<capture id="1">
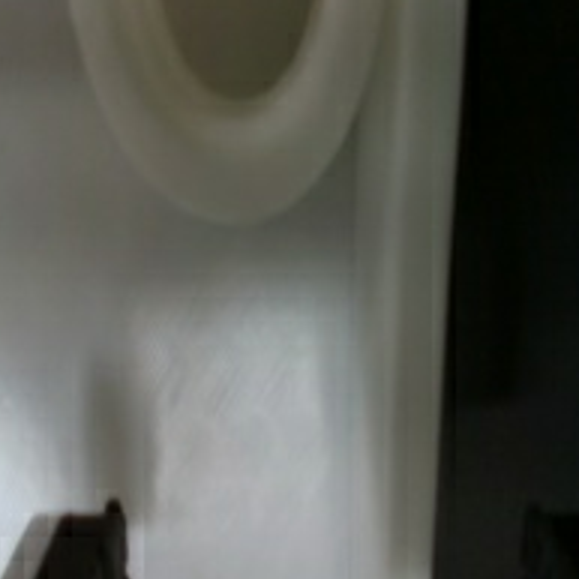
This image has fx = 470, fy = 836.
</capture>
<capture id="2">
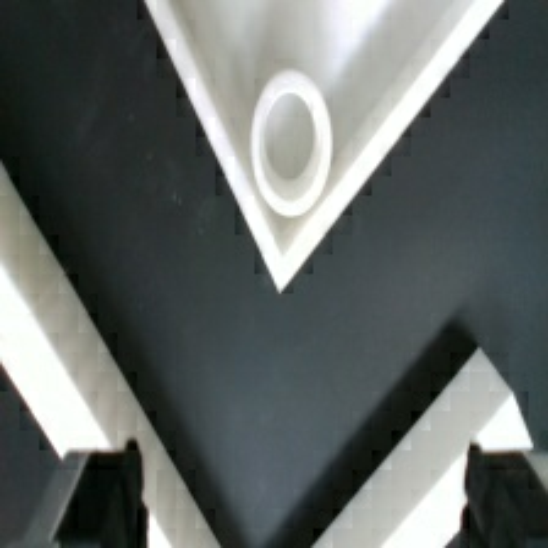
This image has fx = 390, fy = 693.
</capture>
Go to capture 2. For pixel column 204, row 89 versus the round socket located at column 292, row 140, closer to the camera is pixel column 204, row 89.
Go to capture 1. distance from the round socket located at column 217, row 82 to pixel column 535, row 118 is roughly 5.7 centimetres
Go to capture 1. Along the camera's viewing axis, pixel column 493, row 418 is 9.8 centimetres out.
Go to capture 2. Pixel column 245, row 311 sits 19.3 centimetres from the camera.
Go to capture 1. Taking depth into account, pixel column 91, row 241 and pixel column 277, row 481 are 4.4 centimetres apart.
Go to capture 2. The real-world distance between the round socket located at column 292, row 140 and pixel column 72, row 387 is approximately 11.5 centimetres.
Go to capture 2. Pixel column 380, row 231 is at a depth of 18.9 centimetres.
